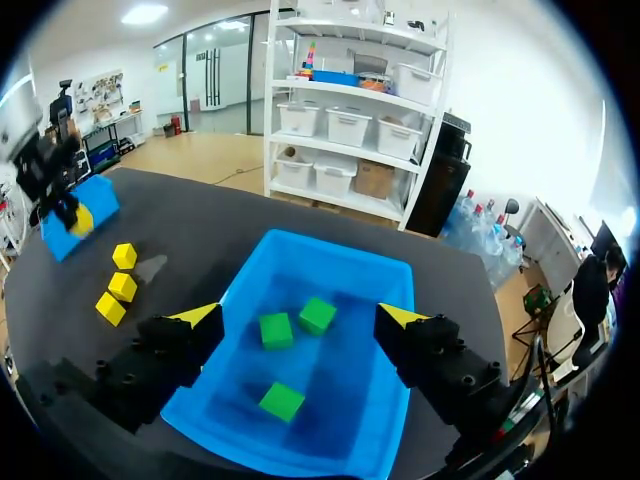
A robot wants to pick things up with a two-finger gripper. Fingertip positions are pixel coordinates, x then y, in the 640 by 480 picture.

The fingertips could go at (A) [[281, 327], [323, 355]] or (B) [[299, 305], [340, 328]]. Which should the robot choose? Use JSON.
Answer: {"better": "B", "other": "slips"}

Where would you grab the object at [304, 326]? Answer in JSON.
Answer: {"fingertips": [[296, 310], [336, 333]]}

